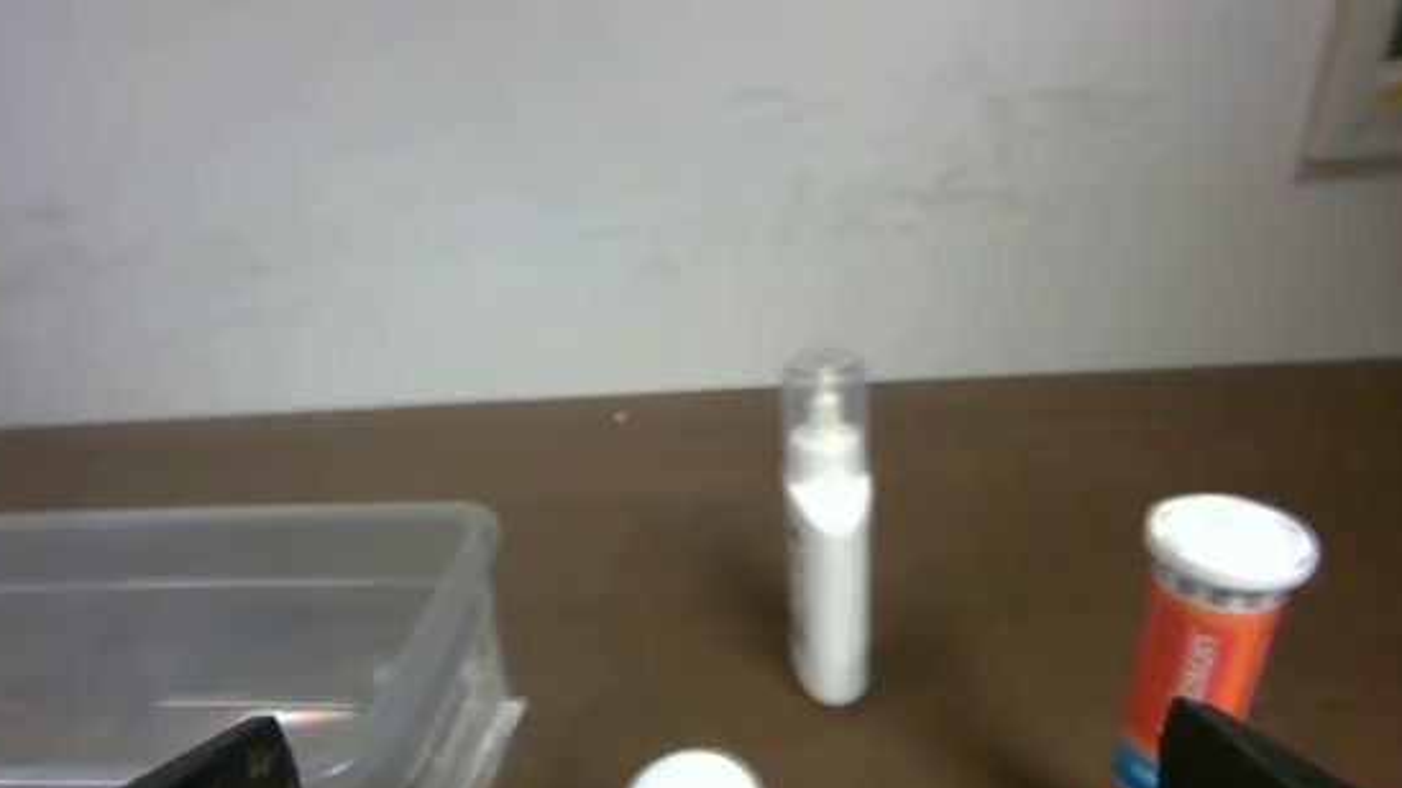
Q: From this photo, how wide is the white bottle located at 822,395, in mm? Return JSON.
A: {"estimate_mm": 29}
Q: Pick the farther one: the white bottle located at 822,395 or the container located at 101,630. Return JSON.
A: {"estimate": "container"}
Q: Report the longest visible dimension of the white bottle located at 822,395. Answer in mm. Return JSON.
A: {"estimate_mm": 144}
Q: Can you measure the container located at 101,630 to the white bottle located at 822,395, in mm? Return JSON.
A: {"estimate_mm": 332}
